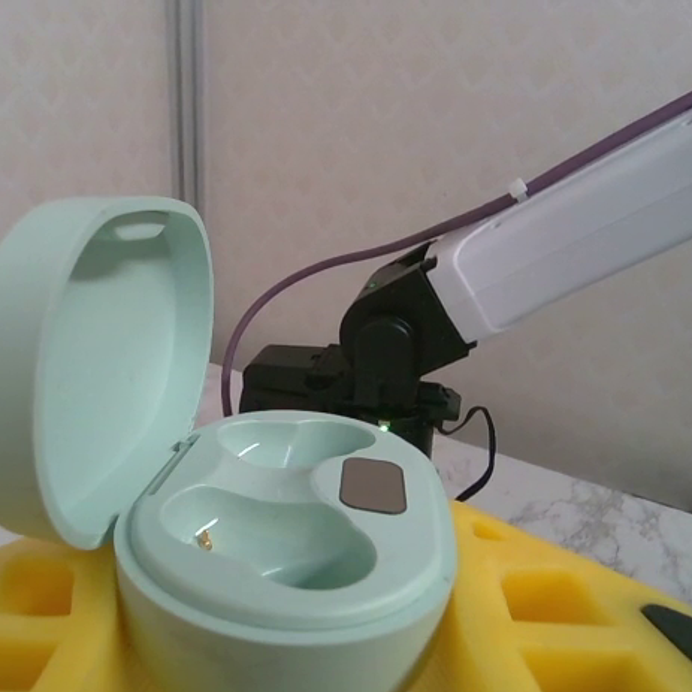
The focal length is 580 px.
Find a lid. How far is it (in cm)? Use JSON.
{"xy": [96, 437], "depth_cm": 8.9}
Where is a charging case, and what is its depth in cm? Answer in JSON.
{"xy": [284, 546], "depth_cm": 7.8}
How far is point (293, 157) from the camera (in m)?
0.770
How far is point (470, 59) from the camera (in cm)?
62.7
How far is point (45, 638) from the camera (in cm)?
6.1
